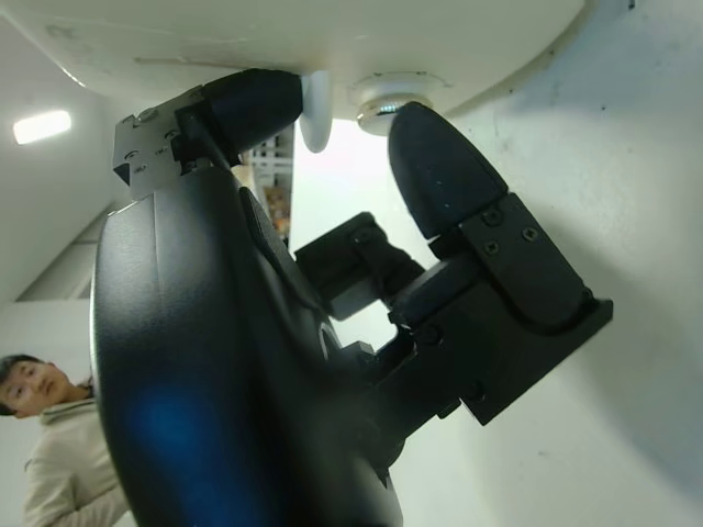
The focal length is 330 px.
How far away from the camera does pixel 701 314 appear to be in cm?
8.6
